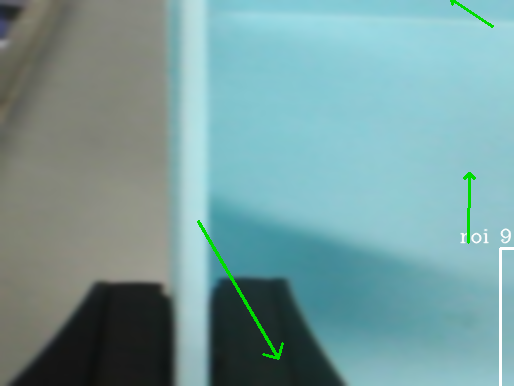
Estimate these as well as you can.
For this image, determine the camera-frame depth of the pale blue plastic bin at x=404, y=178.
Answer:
215 millimeters.
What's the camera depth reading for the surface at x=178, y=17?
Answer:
114 millimeters.
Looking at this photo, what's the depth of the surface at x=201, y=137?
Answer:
112 millimeters.
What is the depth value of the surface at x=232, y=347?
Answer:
90 millimeters.
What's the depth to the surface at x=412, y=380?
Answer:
212 millimeters.
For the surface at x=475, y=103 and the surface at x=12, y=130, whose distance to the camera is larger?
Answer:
The surface at x=12, y=130.
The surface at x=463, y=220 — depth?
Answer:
214 millimeters.
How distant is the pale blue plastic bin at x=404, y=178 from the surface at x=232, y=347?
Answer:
137 millimeters.
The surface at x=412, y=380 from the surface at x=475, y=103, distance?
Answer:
90 millimeters.
